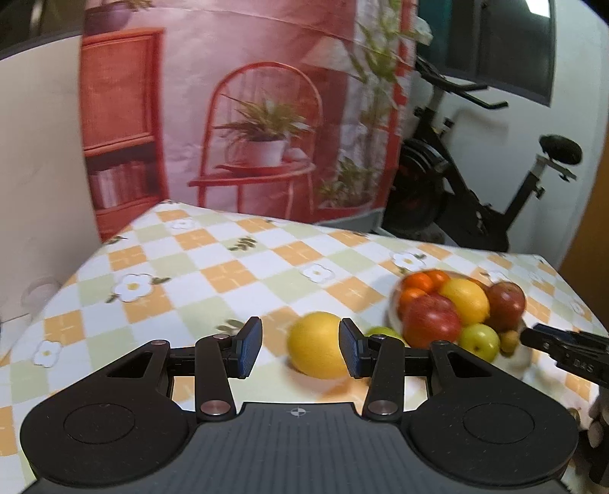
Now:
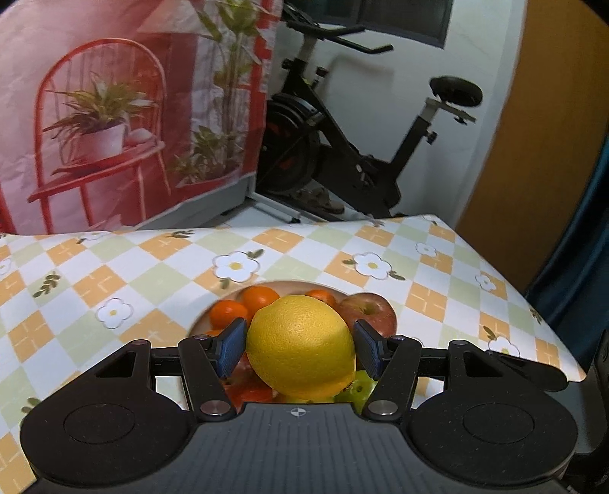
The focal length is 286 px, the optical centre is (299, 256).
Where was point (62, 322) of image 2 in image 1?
[267, 271]
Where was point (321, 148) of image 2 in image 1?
[444, 194]
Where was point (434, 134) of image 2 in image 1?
[542, 189]
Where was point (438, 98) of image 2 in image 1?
[546, 155]
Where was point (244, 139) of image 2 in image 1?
[379, 176]
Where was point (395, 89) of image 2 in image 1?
[510, 145]
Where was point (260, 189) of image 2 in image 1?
[386, 225]
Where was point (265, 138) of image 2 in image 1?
[396, 179]
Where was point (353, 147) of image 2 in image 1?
[474, 194]
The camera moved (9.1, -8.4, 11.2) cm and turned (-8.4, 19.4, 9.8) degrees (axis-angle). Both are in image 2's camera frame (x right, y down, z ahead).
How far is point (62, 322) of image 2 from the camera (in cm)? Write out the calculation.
Same point in image 1: (267, 271)
Lens distortion: too large to triangulate
Estimated depth ≈ 21.8 cm
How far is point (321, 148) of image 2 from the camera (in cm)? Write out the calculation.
Same point in image 1: (444, 194)
Lens distortion: too large to triangulate
Estimated depth ≈ 119.4 cm
